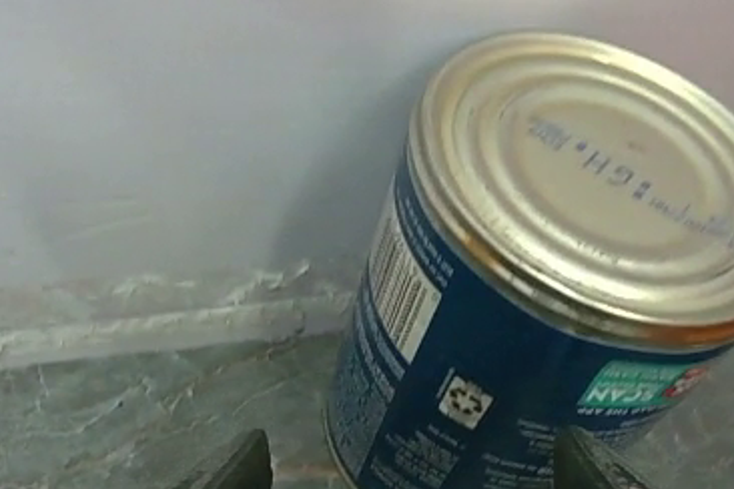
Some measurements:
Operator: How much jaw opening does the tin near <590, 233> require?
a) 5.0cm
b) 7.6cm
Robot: b)
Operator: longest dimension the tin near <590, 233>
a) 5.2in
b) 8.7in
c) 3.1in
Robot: a)
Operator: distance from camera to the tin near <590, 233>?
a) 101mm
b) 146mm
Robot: b)
